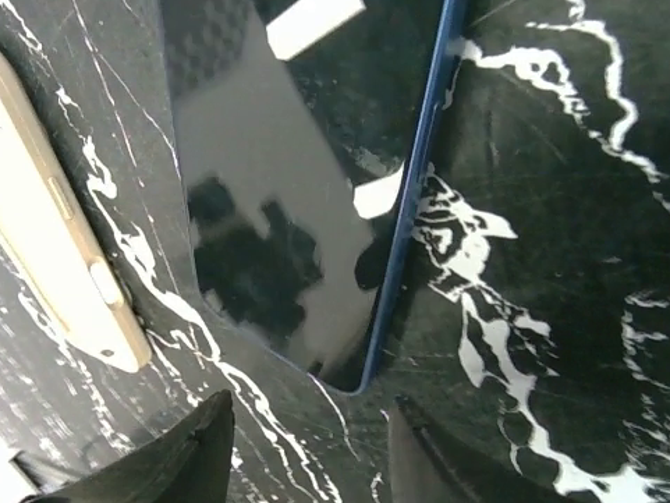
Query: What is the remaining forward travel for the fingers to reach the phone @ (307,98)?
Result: approximately 35 millimeters
